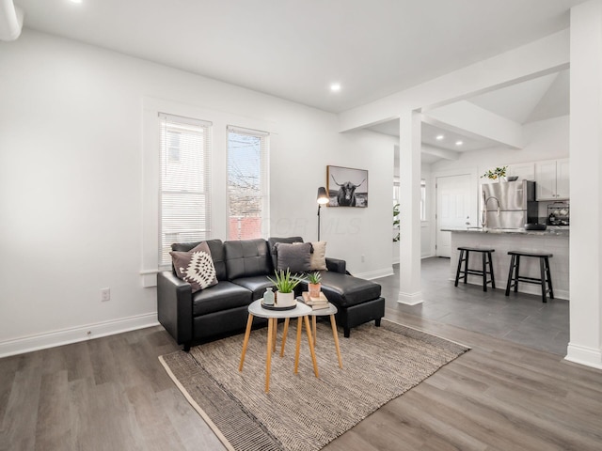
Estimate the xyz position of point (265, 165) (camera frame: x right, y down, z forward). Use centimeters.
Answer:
(-50, -85, 439)

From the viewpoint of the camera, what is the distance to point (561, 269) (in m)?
4.43

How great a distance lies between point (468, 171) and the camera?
311 inches

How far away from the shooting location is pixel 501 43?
3066 millimetres

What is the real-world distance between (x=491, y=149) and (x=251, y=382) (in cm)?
778

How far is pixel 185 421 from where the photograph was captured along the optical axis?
1828 millimetres

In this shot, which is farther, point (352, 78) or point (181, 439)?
point (352, 78)

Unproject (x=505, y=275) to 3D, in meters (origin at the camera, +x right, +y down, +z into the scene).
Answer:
(3.31, 0.81, 5.00)

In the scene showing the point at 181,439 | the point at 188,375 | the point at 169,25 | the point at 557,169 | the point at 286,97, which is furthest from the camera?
the point at 557,169

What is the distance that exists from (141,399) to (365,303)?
209 centimetres

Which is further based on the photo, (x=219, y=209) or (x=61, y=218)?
(x=219, y=209)

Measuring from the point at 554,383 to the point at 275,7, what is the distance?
11.7 feet

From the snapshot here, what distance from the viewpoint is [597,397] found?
205cm

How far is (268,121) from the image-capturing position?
4352mm

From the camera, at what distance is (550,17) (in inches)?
105

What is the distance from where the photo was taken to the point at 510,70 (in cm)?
321

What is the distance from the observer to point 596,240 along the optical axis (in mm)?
2449

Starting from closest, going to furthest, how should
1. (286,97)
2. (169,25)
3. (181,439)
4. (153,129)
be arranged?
1. (181,439)
2. (169,25)
3. (153,129)
4. (286,97)

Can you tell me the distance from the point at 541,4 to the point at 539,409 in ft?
9.96

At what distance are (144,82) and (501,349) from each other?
4453 mm

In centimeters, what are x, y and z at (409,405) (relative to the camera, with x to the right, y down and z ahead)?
(70, 116, 198)

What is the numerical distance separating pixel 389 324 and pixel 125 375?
8.33 ft
